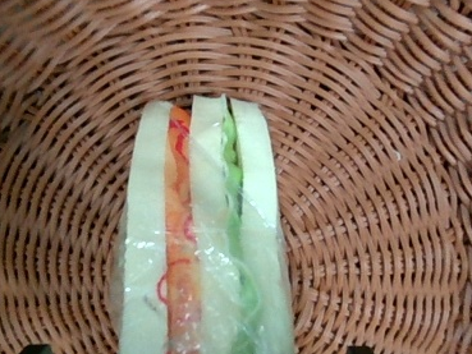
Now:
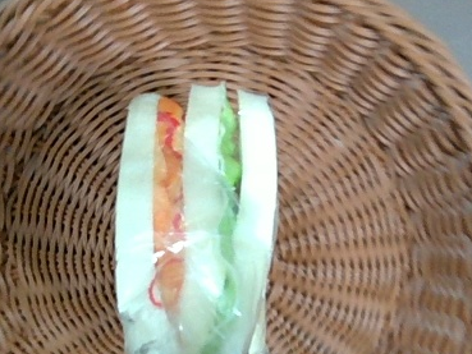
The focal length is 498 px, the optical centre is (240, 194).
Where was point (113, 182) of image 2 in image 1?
[118, 171]
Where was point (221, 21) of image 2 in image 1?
out of view
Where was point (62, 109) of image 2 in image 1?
[67, 70]
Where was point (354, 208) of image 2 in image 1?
[405, 235]
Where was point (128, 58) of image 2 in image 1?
[155, 18]
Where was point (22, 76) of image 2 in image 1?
[19, 21]
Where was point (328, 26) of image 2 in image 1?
[414, 8]
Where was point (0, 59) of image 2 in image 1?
out of view
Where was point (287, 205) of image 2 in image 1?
[326, 221]
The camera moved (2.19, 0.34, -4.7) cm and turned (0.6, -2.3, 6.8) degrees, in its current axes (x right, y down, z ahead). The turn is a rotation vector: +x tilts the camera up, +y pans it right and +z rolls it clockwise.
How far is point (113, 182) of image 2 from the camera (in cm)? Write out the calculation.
Same point in image 1: (118, 171)
Lens distortion: small
Without the rotation = (118, 171) rotated by (-0.6, 2.3, -6.8) degrees = (137, 190)
Disparity in x = 137 − 113 = 24 px
Pixels from centre = 137 − 240 = -103 px
Depth = (focal length × move right − pixels from centre × move ahead) / disparity = (498 × 2.19 − (-103) × (-4.7)) / 24 = (1090.62 − 484.1) / 24 = 606.52 / 24 = 25.3 cm
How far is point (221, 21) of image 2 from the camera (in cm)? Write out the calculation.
Same point in image 1: out of view, so can't triangulate
Estimated depth ≈ 23.7 cm
